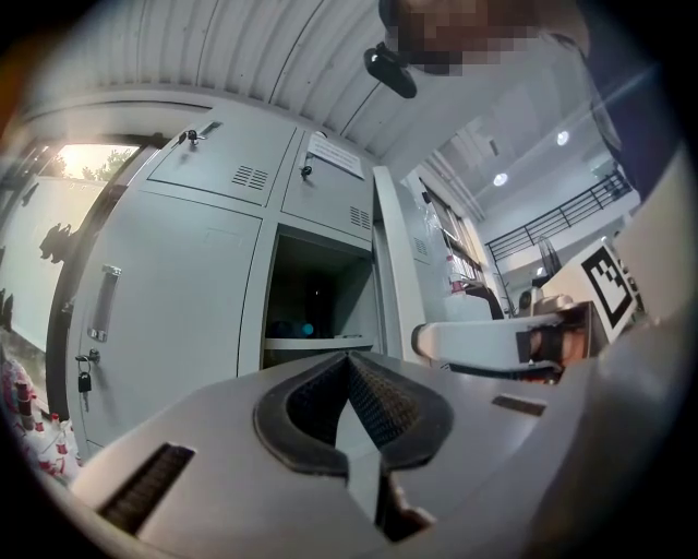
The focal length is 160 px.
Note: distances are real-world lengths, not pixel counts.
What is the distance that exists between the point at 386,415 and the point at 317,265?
438 millimetres

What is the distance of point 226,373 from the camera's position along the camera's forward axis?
16.8cm

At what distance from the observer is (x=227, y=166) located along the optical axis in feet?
0.867

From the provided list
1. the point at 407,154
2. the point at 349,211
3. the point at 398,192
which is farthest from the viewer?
the point at 407,154

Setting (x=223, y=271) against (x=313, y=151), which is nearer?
(x=223, y=271)

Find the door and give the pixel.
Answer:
[387,273]

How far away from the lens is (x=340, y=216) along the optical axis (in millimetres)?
395

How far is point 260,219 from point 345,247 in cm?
19.6

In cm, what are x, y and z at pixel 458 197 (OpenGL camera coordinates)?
(360.4, 258.0, -446.0)

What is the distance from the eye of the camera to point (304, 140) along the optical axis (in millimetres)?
438

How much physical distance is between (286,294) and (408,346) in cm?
52.3

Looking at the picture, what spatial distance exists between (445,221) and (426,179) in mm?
1245

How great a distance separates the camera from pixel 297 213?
1.066 feet

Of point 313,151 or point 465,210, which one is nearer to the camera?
point 313,151

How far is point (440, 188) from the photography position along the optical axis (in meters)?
4.088

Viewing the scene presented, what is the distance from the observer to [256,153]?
1.043 ft

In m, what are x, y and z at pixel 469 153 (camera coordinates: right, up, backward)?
(3.204, 3.241, -3.130)

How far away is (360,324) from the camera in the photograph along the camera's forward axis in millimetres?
436
